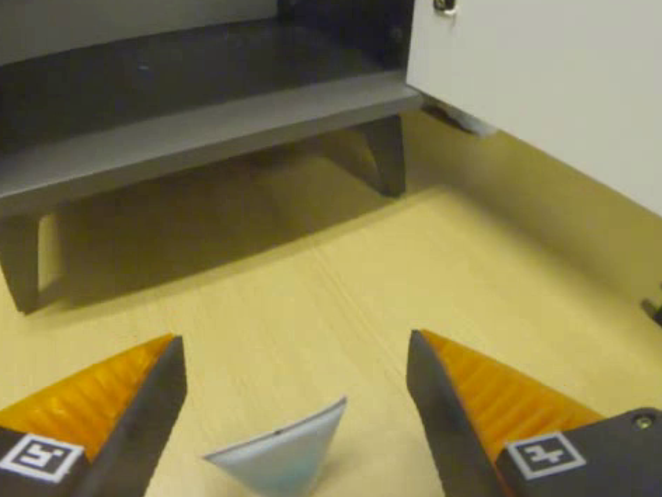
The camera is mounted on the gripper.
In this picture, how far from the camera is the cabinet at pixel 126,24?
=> 40.2 centimetres.
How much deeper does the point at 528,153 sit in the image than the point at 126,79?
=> 18.3 centimetres.
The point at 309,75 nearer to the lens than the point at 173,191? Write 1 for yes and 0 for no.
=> 1
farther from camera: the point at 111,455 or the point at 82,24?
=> The point at 82,24.
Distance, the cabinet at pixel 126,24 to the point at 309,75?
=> 25.1 centimetres.
